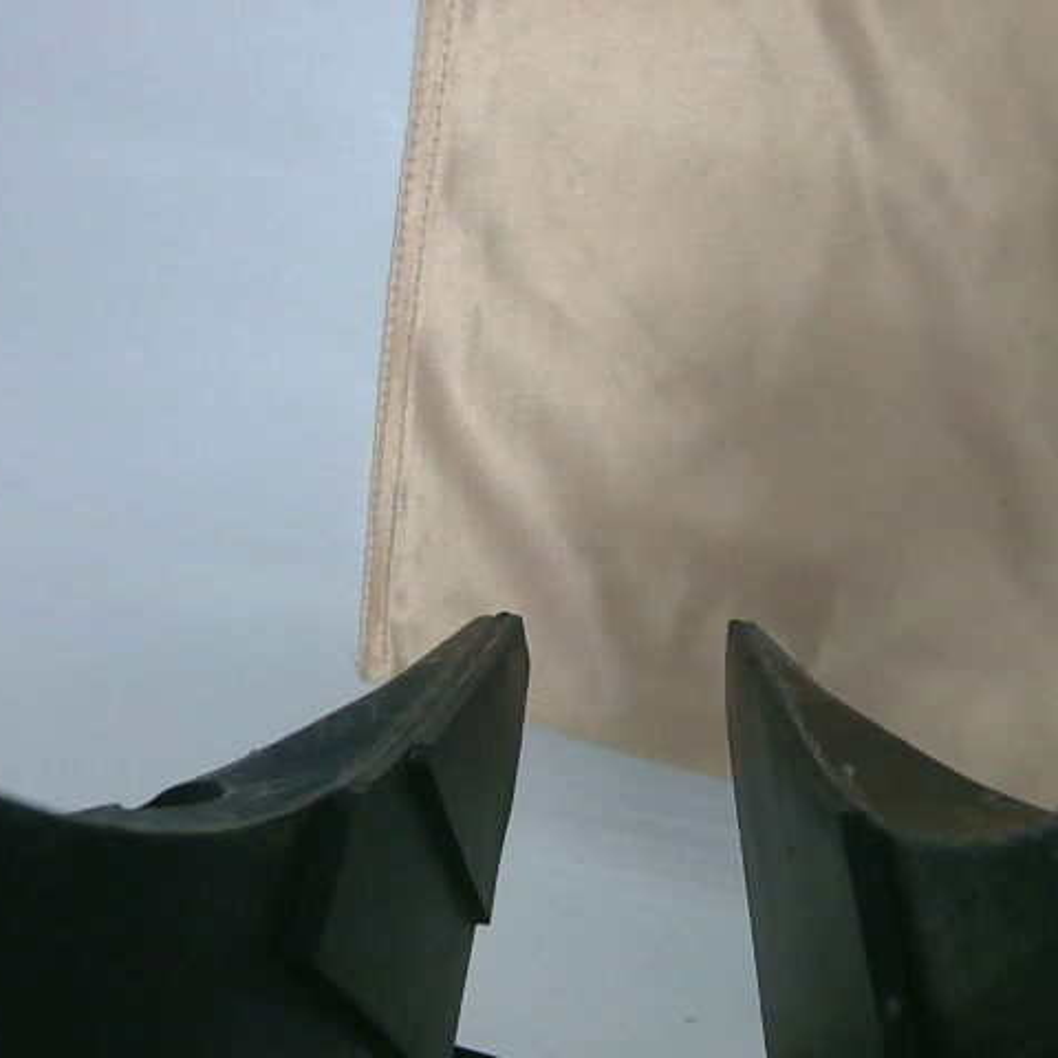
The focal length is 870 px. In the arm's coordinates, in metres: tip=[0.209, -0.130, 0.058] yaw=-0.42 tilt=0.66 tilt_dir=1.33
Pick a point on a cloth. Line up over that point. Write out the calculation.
Cloth: pixel (893, 331)
Spot straight below the gripper: (658, 558)
Offset right in the image ≈ 0.048 m
Offset up in the image ≈ 0.051 m
Image right, in the arm's axes = (cos(yaw), sin(yaw)) = (cos(-0.42), sin(-0.42)) = (0.913, -0.408)
Image up, in the arm's axes = (-sin(yaw), cos(yaw)) = (0.408, 0.913)
Move = offset right × image right + offset up × image up = 0.048 × (0.913, -0.408) + 0.051 × (0.408, 0.913) = (0.065, 0.027) m
Target = tip + move = (0.209, -0.130) + (0.065, 0.027) = (0.274, -0.103) m
Length of the move = √(0.065² + 0.027²) = 0.070 m
Lined up before the move (within 0.02 m)? 0.070 ≥ 0.02, so no
